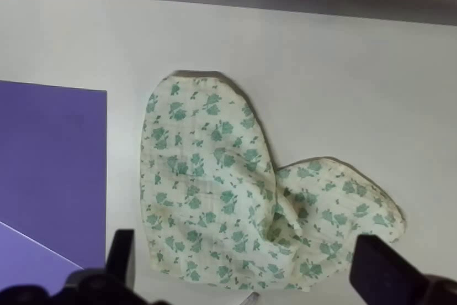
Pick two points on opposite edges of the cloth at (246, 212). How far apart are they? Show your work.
Physical size: about 28.3 cm
Opposite edges: (141, 137), (333, 274)
Size in the image = sqrt((333 - 141)^2 + (274 - 137)^2) = 236 px
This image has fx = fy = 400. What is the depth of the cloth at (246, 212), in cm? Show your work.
Depth = focal length * physical size / size in the image = 400 * 28.3 / 236 = 48.0 cm
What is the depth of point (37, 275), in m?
0.524
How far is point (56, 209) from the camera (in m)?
0.490
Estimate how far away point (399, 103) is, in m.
0.428
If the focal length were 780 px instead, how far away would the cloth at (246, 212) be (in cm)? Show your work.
Depth = focal length * physical size / size in the image = 780 * 28.3 / 236 = 93.5 cm
